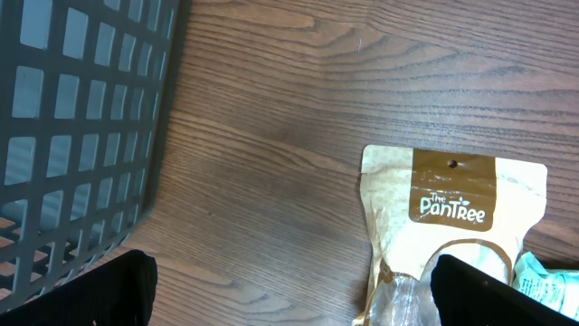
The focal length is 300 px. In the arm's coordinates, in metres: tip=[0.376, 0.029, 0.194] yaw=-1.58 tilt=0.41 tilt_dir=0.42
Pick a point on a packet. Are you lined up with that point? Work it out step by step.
Packet: pixel (455, 204)
Going straight down, the gripper lands at: (326, 181)
Offset right in the image ≈ 0.110 m
Offset up in the image ≈ -0.012 m
Image right, in the arm's axes = (cos(yaw), sin(yaw)) = (cos(-1.58), sin(-1.58)) = (-0.009, -1.000)
Image up, in the arm's axes = (-sin(yaw), cos(yaw)) = (1.000, -0.009)
Move = offset right × image right + offset up × image up = 0.110 × (-0.009, -1.000) + (-0.012) × (1.000, -0.009) = (-0.013, -0.110) m
New position = tip + move = (0.376, 0.029) + (-0.013, -0.110) = (0.363, -0.081) m
Length of the move = √((-0.013)² + (-0.110)²) = 0.111 m
Lined up (within 0.02 m)? 0.111 ≥ 0.02, so no
